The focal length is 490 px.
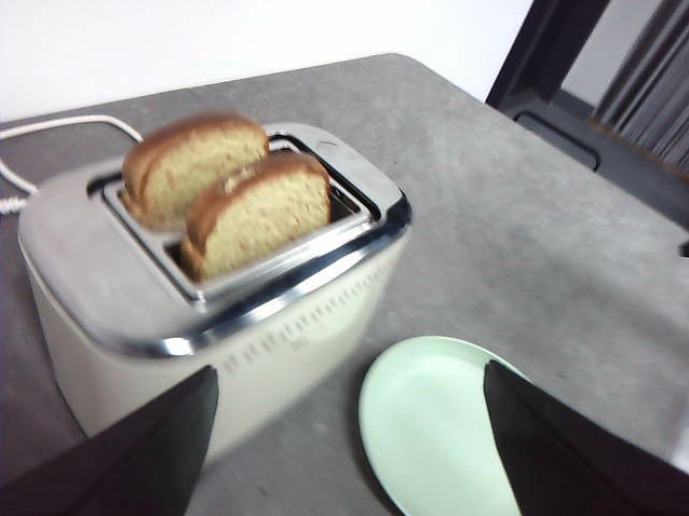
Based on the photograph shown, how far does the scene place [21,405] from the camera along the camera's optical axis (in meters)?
0.385

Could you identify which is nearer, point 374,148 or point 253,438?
point 253,438

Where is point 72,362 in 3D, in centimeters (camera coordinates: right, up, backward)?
(-16.3, -6.3, -29.8)

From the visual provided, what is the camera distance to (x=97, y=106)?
67.7cm

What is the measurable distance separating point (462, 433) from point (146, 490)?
0.422 meters

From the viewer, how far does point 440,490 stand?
0.417 meters

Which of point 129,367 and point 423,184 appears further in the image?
point 423,184

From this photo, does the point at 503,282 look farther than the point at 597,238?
No

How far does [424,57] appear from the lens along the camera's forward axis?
4.040 feet

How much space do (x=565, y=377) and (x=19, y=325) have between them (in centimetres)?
54.7

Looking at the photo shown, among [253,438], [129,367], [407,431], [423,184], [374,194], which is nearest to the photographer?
[129,367]

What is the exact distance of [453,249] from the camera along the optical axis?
2.173 feet

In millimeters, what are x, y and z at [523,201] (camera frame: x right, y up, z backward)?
(293, 93, -801)

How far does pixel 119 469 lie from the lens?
8.1cm

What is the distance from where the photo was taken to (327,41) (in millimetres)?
939

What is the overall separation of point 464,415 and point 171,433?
428mm

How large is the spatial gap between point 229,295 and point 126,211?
88 mm

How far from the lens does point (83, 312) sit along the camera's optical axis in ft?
0.826

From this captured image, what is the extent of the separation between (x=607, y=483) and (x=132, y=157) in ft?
0.969

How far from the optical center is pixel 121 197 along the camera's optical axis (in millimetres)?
312

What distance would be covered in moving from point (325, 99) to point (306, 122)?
0.324 ft

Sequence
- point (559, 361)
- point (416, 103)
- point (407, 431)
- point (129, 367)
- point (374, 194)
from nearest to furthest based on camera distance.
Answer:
point (129, 367) → point (374, 194) → point (407, 431) → point (559, 361) → point (416, 103)

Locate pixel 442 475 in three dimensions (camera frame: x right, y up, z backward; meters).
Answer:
(0.085, -0.190, -0.427)
